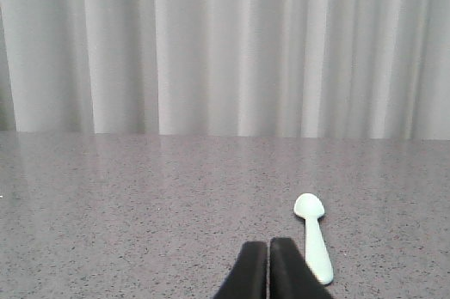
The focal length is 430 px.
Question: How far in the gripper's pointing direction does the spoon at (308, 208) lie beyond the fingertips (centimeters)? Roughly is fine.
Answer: 30

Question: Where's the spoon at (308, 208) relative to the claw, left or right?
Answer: right

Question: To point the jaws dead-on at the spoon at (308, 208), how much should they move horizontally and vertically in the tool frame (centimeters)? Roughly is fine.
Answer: right by 5, down by 14

